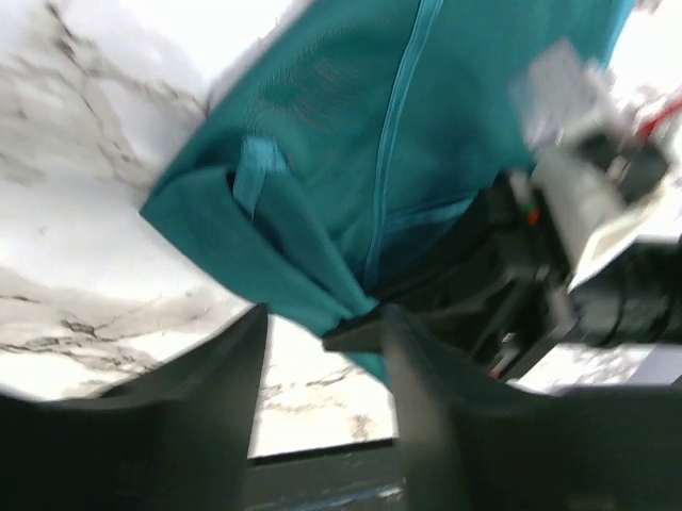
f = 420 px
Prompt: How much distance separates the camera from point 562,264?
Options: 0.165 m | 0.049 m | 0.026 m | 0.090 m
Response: 0.165 m

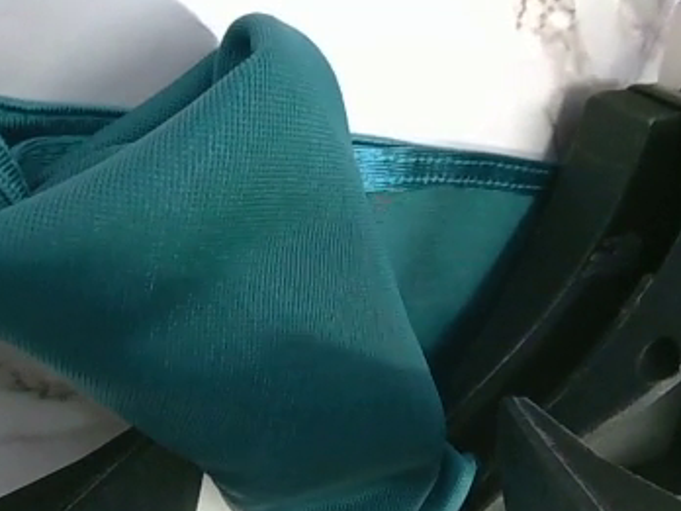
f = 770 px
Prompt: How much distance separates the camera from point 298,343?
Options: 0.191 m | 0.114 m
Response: 0.114 m

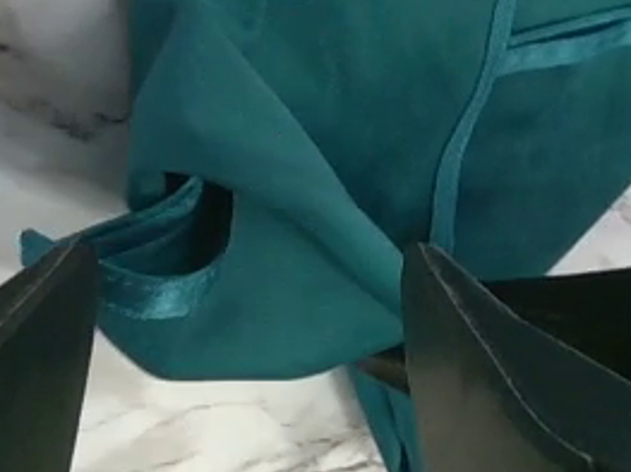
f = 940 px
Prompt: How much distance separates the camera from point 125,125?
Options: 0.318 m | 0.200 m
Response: 0.200 m

